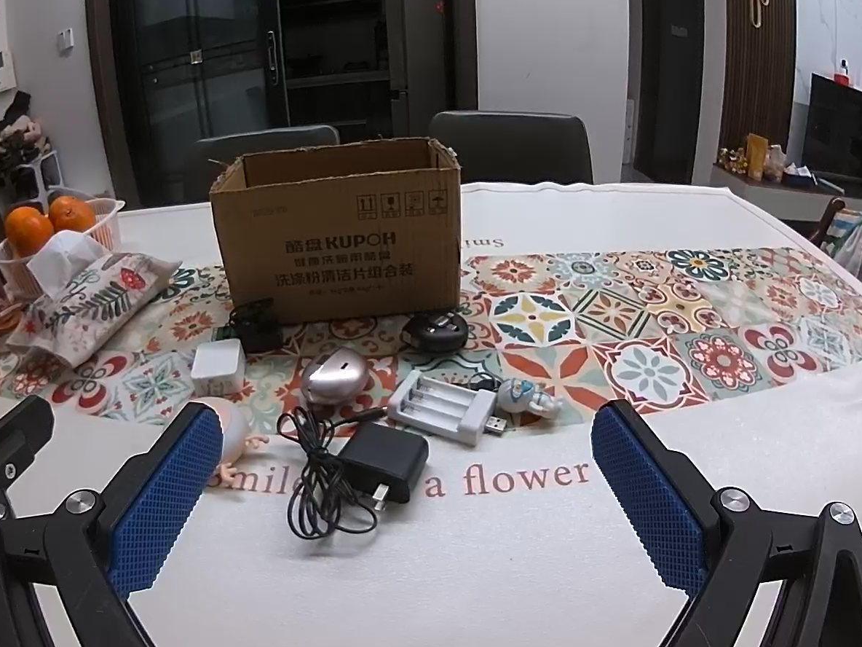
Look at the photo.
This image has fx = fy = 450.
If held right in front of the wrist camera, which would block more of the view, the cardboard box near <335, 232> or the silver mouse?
The cardboard box.
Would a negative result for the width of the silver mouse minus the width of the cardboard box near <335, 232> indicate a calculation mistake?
No.
